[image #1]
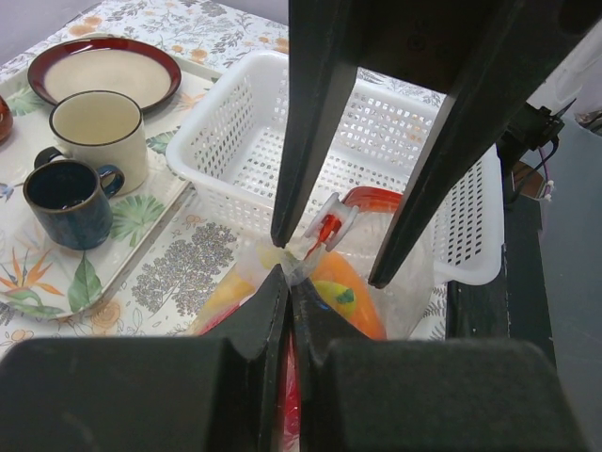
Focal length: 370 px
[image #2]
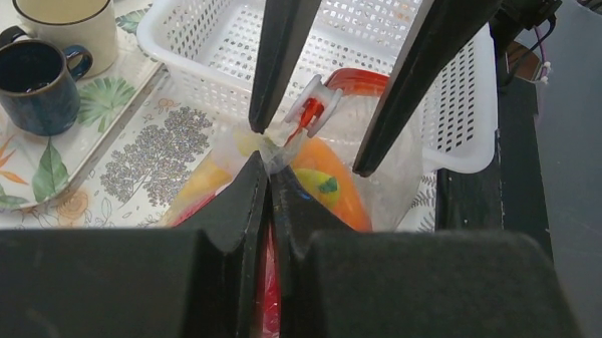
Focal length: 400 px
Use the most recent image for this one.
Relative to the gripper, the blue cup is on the left.
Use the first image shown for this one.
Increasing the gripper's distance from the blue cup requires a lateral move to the right.
